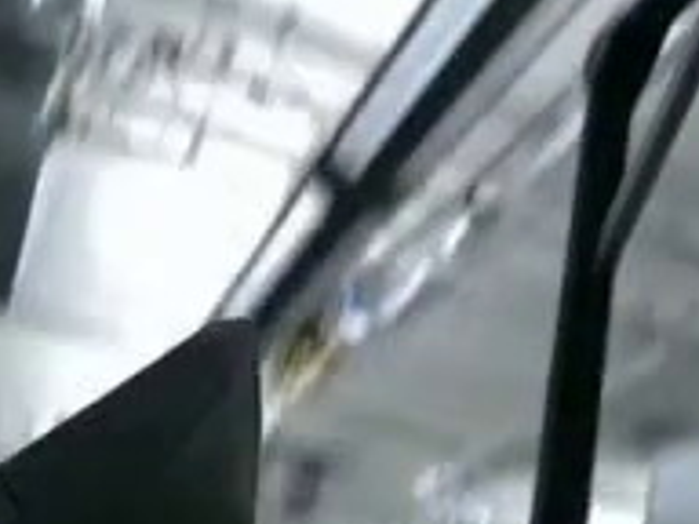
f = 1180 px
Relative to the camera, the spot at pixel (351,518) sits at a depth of 594.5cm.
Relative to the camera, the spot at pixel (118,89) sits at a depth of 361.0cm.
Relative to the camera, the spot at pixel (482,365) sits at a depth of 452.7cm.
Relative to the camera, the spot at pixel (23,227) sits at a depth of 422.0cm.
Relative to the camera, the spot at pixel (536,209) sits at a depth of 362.5cm.
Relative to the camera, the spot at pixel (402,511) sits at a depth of 585.5cm.
